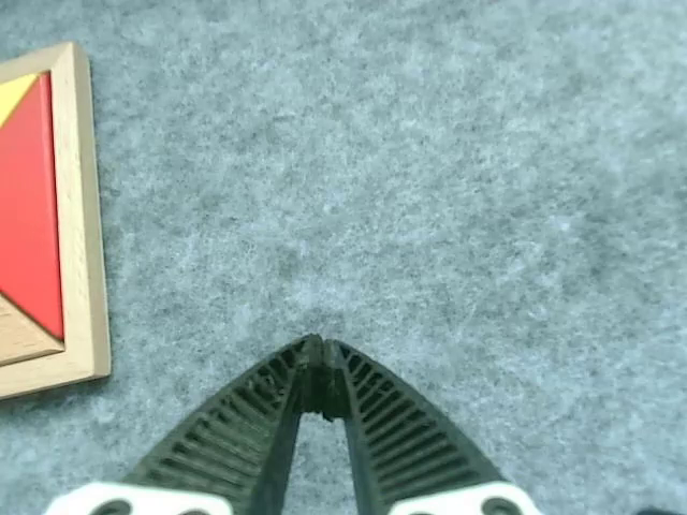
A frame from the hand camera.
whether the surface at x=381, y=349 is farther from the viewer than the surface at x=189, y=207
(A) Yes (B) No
B
